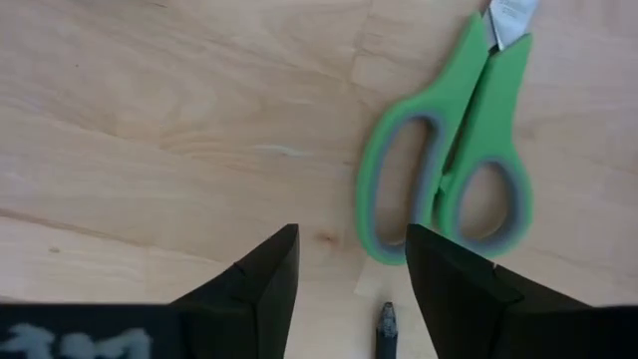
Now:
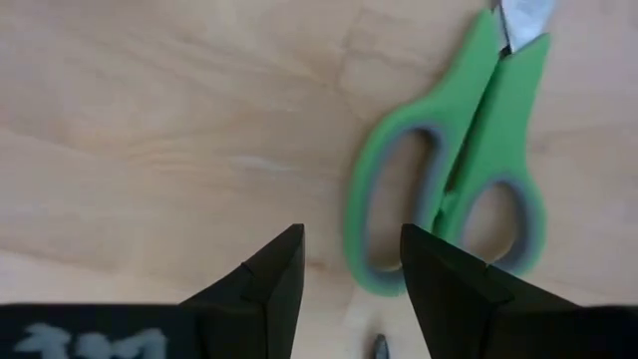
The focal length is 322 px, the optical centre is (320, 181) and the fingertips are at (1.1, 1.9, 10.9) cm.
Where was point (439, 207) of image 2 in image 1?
[438, 186]
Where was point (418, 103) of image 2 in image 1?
[417, 96]
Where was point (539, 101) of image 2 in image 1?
[523, 95]
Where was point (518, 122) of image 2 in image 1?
[506, 111]
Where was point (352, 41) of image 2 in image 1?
[361, 41]
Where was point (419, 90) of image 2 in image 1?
[419, 84]
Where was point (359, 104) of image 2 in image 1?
[368, 94]
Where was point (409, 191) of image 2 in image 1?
[411, 173]
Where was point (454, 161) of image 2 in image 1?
[451, 144]
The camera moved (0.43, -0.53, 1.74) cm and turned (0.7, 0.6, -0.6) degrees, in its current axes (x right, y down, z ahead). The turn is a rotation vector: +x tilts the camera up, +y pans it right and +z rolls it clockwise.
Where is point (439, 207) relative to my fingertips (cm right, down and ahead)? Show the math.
Match in image 1: (438, 186)
Lens distortion: small
Corrected for the turn = (438, 186) rotated by (-0.7, -0.6, 0.6) degrees = (434, 191)
Shift in y = 191 - 207 = -16 px
Pixels from centre = 191 - 181 = 10 px
Depth = (focal length · move down - pixels from centre · move ahead) / shift = (322 · (-0.53) - 10 · 1.74) / (-16) = (-170.66 - 17.4) / (-16) = -188.06 / (-16) = 11.8 cm
Right of the camera = (x - centre x) · depth / focal length = (439 - 320) · 11.8 / 322 = 4.4 cm
Down from the camera = (y - centre y) · depth / focal length = (207 - 181) · 11.8 / 322 = 1.0 cm
From the fingertips = (right, down, depth) - fingertips = (4.4, 1.0, 11.8) - (1.1, 1.9, 10.9) = (3.3, -0.9, 0.9) cm
Between the fingers? maybe
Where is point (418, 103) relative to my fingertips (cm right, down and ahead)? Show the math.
Match in image 1: (417, 96)
Lens distortion: small
Corrected for the turn = (417, 96) rotated by (-0.7, -0.6, 0.6) degrees = (414, 101)
Shift in x = 414 - 418 = -4 px, too small to triangulate
Depth by eye ≈ 10.7 cm
Right of the camera = (x - centre x) · depth / focal length = (418 - 320) · 10.7 / 322 = 3.3 cm
Down from the camera = (y - centre y) · depth / focal length = (103 - 181) · 10.7 / 322 = -2.6 cm
From the fingertips = (right, down, depth) - fingertips = (3.3, -2.6, 10.7) - (1.1, 1.9, 10.9) = (2.2, -4.5, -0.2) cm
Between the fingers? no
